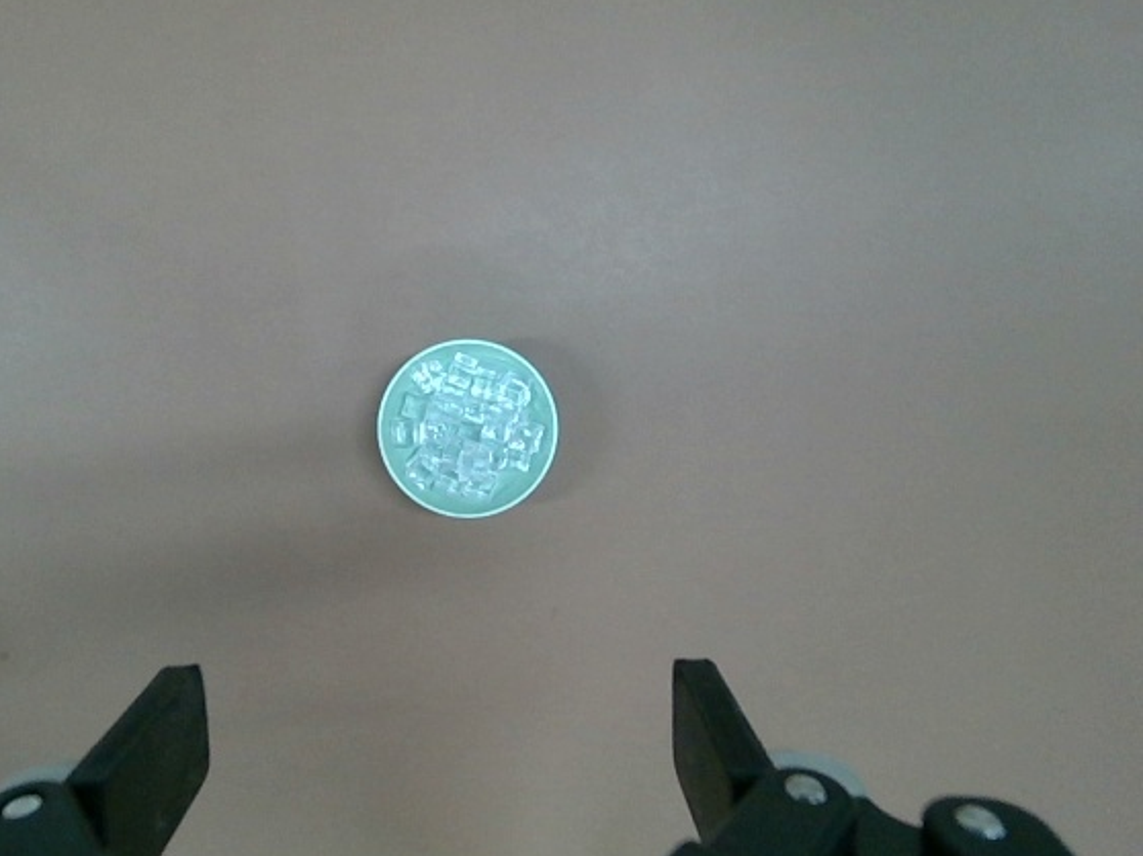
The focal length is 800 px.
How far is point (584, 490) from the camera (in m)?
0.651
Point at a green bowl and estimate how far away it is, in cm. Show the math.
Location: (468, 410)
Edge pixels: (377, 429), (558, 429)
Size in the image = 558 - 377 = 181 px
Actual size ≈ 13.6 cm
Depth = focal length · actual size / size in the image = 800 · 13.6 / 181 = 60.1 cm
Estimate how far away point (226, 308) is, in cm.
63.8
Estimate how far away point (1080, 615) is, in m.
0.662
